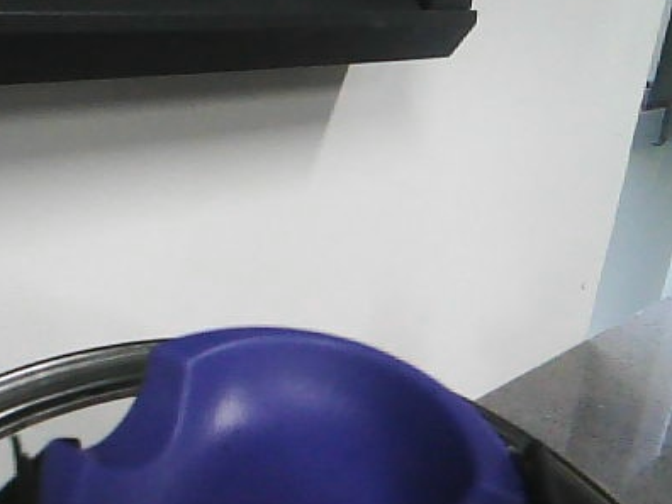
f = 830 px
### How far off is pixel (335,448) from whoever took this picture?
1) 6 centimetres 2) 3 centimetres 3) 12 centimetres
3

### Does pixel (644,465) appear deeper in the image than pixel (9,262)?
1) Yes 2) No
1

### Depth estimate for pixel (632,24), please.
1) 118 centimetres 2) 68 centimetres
2

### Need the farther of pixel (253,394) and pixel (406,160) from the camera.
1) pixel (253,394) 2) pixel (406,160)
2

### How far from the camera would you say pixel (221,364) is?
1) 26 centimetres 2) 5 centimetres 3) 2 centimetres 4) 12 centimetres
4

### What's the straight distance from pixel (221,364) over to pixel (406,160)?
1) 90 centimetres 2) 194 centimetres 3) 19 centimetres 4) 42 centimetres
4

